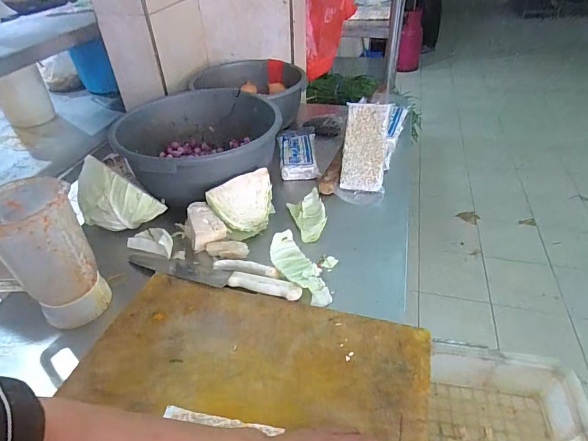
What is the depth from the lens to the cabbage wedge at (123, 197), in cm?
79.3
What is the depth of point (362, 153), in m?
0.90
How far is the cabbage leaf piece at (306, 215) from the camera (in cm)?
80.9
